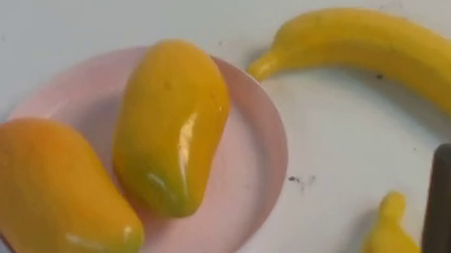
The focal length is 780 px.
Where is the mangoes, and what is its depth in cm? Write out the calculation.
Pixel: (53, 200)
Opposite edges: (1, 238), (104, 169)
Size in pixels = sqrt((104 - 1)**2 + (238 - 169)**2) = 124 px
Physical size ~ 6.5 cm
Depth = focal length * physical size / size in pixels = 780 * 6.5 / 124 = 40.9 cm
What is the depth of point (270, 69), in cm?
52.0
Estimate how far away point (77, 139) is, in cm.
44.9
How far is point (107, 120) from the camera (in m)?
0.52
